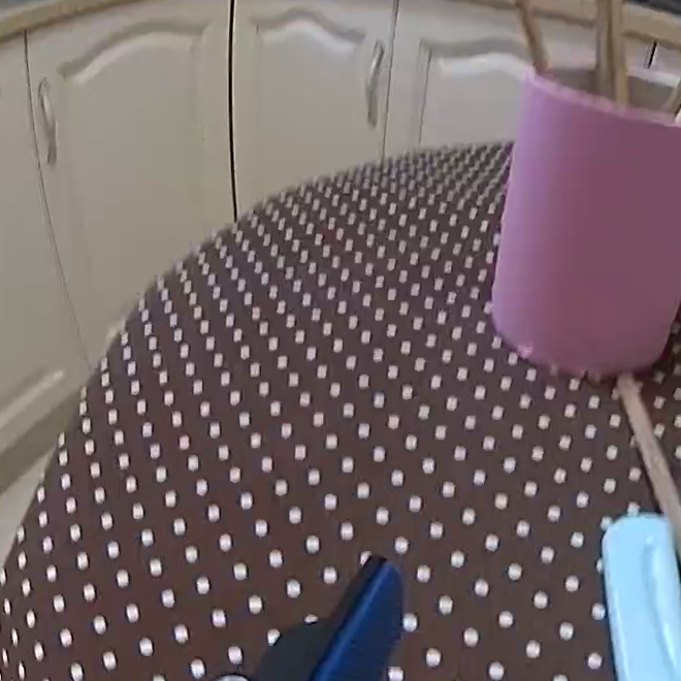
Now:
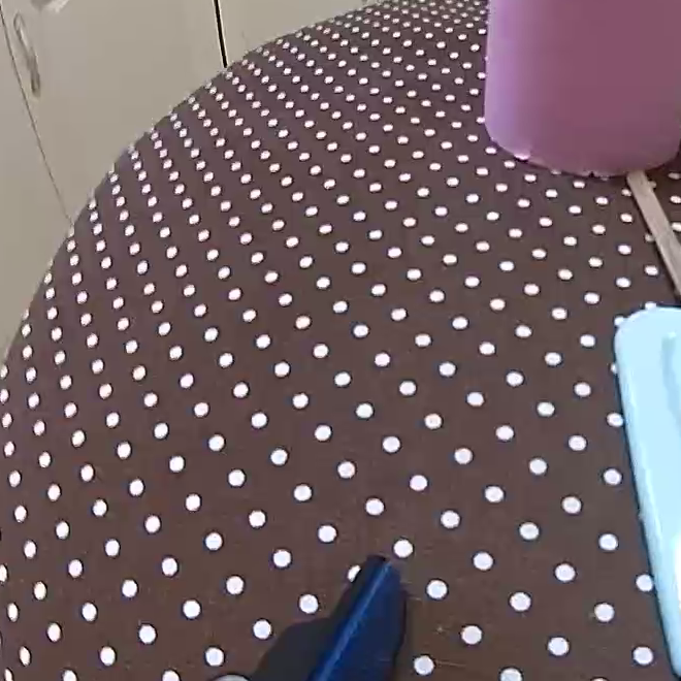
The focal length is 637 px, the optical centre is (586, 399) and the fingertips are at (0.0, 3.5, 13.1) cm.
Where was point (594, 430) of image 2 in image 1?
[581, 620]
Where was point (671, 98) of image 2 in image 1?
[660, 305]
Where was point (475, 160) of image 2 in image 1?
[482, 352]
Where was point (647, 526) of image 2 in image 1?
out of view
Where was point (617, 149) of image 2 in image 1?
[610, 350]
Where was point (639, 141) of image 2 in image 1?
[629, 345]
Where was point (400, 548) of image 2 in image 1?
out of view
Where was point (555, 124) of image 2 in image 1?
[556, 327]
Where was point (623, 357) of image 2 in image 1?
[608, 555]
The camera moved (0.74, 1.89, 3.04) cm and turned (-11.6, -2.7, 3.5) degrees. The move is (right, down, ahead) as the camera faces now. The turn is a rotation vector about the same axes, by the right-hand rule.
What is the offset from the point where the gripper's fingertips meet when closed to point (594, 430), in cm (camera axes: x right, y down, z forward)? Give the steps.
Match in image 1: (581, 620)
Lens distortion: too large to triangulate
Depth: about 15.0 cm
Right of the camera = (x - centre x) * depth / focal length = (594 - 586) * 15.0 / 637 = 0.2 cm
Down from the camera = (y - centre y) * depth / focal length = (430 - 399) * 15.0 / 637 = 0.7 cm
Offset = (right, down, depth) - fingertips = (0.2, 0.7, 15.0) - (0.0, 3.5, 13.1) = (0.2, -2.8, 1.9) cm
Would the fingertips close on that exact spot? no
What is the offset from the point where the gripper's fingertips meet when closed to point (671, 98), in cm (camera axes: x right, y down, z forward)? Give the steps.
Match in image 1: (660, 305)
Lens distortion: too large to triangulate
Depth: about 20.5 cm
Right of the camera: about 3.0 cm
Down from the camera: about -10.6 cm
Offset = (right, down, depth) - fingertips = (3.0, -10.6, 20.5) - (0.0, 3.5, 13.1) = (3.0, -14.1, 7.4) cm
Would the fingertips close on that exact spot? no
